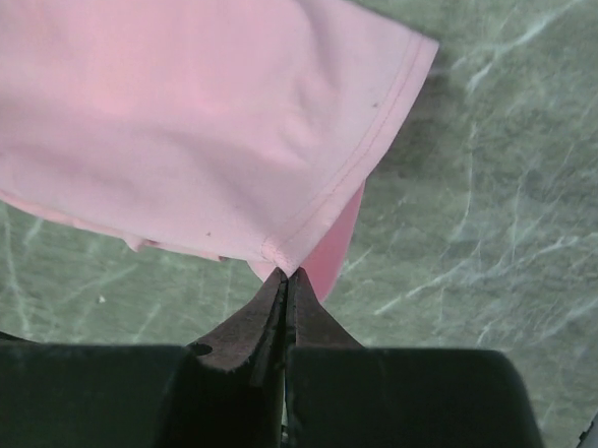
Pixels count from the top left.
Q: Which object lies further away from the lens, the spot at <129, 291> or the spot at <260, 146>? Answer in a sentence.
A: Of the spot at <129, 291> and the spot at <260, 146>, the camera is farther from the spot at <129, 291>.
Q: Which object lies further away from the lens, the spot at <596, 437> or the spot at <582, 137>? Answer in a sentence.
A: Of the spot at <596, 437> and the spot at <582, 137>, the camera is farther from the spot at <596, 437>.
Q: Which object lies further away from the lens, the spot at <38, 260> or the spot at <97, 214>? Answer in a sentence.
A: Of the spot at <38, 260> and the spot at <97, 214>, the camera is farther from the spot at <38, 260>.
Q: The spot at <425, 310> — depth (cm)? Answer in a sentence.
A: As far as I can tell, the spot at <425, 310> is 31.0 centimeters from the camera.
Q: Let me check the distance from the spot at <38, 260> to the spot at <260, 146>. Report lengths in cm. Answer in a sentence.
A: From the spot at <38, 260> to the spot at <260, 146> it is 24.2 centimeters.
